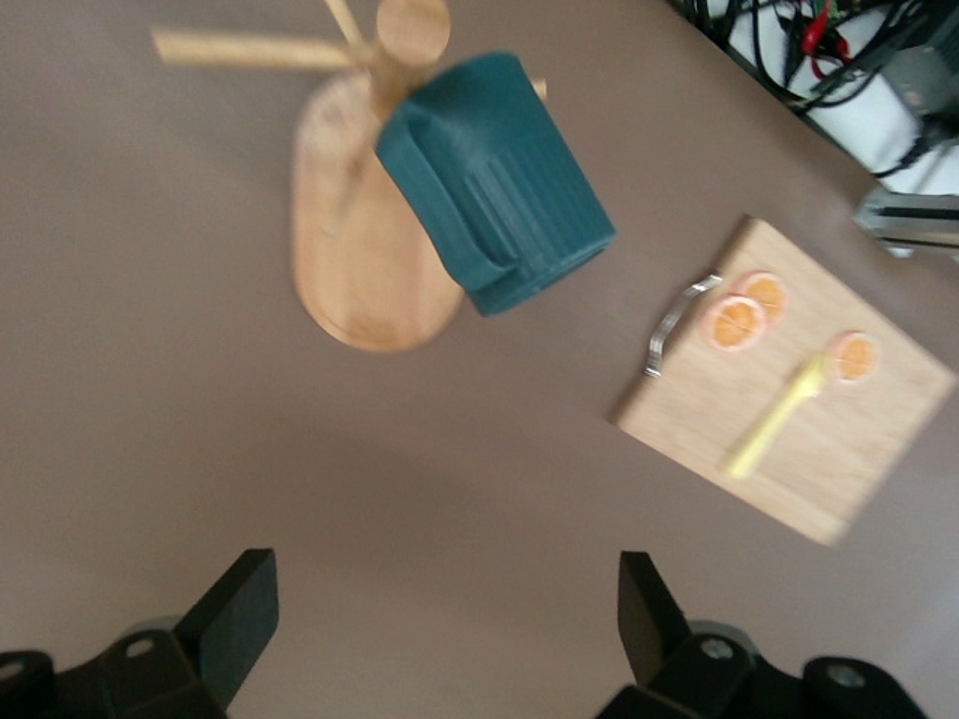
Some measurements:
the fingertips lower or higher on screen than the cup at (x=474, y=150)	lower
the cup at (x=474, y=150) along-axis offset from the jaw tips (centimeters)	7.4
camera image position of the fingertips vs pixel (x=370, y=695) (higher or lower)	higher
